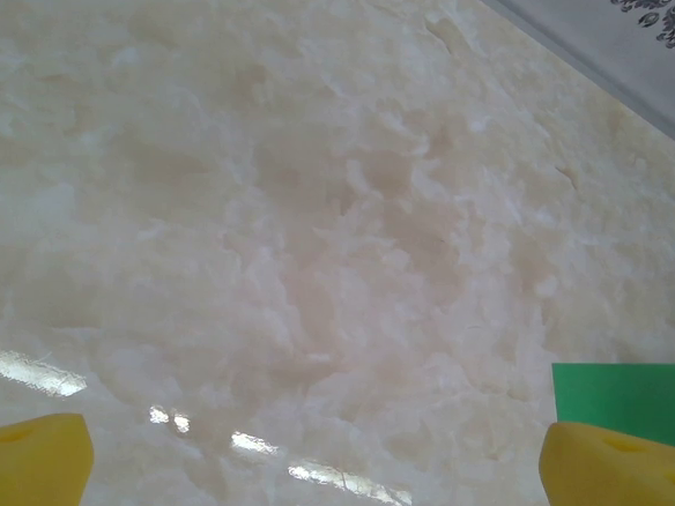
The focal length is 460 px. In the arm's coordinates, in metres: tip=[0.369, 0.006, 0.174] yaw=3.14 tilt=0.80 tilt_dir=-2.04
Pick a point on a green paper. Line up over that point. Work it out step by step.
Green paper: at (636, 400)
Where the gripper would land: (186, 406)
Offset right in the picture ≈ 0.349 m
Offset up in the picture ≈ -0.001 m
Picture right, in the arm's axes = (cos(yaw), sin(yaw)) = (cos(3.14), sin(3.14)) = (-1.000, 0.002)
Picture up, in the arm's axes = (-sin(yaw), cos(yaw)) = (-0.002, -1.000)
Move = offset right * picture right + offset up * picture up = 0.349 * (-1.000, 0.002) + (-0.001) * (-0.002, -1.000) = (-0.349, 0.002) m
Target = tip + move = (0.369, 0.006) + (-0.349, 0.002) = (0.020, 0.008) m
Distance to move = sqrt((-0.349)^2 + 0.002^2) = 0.349 m
Lined up already (within 0.02 m)? 0.349 >= 0.02, so no
